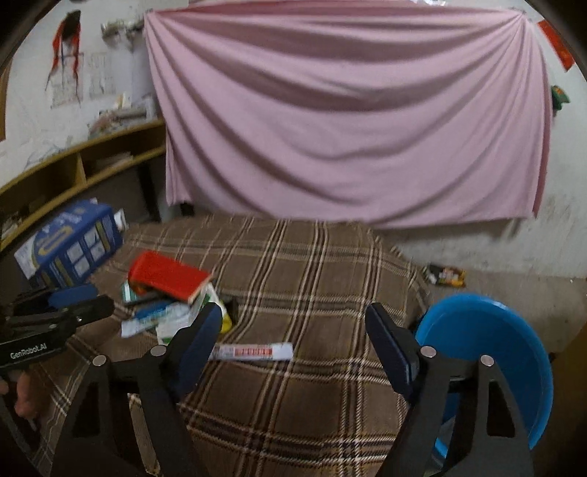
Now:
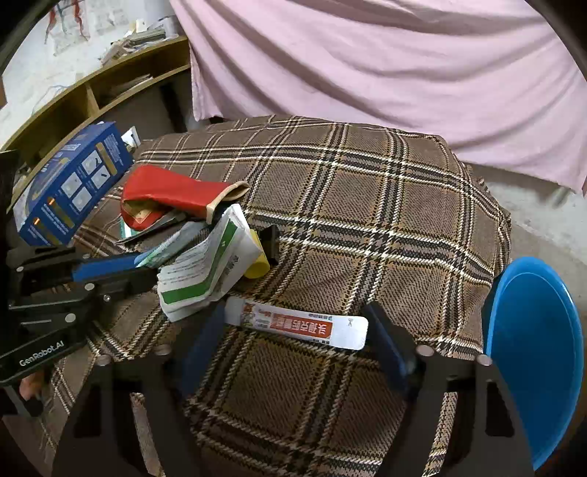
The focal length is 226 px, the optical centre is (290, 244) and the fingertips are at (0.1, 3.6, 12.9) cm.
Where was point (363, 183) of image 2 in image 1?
[293, 266]
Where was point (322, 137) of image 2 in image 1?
[267, 234]
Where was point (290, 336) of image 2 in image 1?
[246, 361]
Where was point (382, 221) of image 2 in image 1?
[305, 290]
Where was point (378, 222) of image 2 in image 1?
[302, 291]
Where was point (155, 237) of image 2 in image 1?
[149, 305]
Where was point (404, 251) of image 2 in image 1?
[322, 307]
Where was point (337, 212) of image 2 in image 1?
[276, 287]
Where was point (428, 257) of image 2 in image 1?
[339, 309]
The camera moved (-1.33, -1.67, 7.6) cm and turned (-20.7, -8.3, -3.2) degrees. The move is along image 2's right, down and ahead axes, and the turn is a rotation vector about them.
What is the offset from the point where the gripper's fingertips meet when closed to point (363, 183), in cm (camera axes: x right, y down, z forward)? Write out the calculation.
In image 1: (293, 266)
Lens distortion: too large to triangulate
Depth by eye ≈ 15.1 cm
Right of the camera ≈ 5.2 cm
Down from the camera ≈ -4.4 cm
Offset = (right, down, depth) − fingertips = (5.2, -4.4, 15.1) − (0.1, 3.6, 12.9) = (5.1, -8.0, 2.2) cm
Is that point where the fingertips would close? no
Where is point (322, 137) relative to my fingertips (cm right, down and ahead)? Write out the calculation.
In image 1: (267, 234)
Lens distortion: too large to triangulate
Depth by eye ≈ 18.0 cm
Right of the camera ≈ 2.8 cm
Down from the camera ≈ -9.4 cm
Offset = (right, down, depth) − fingertips = (2.8, -9.4, 18.0) − (0.1, 3.6, 12.9) = (2.7, -13.0, 5.1) cm
Is that point where the fingertips would close? no
